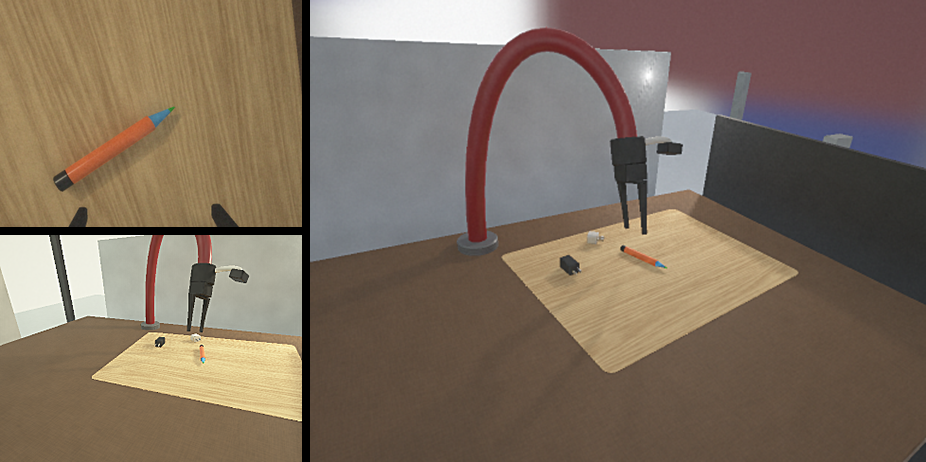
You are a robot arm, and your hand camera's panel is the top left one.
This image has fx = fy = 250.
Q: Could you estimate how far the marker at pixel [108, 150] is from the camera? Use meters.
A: 0.224m
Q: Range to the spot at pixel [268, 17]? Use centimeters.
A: 28.6cm
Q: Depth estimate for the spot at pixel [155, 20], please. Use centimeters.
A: 23.8cm
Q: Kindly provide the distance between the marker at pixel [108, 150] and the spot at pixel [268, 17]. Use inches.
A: 8.7in
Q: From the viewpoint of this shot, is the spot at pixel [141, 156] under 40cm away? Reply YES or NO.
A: YES
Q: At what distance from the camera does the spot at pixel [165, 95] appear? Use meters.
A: 0.254m
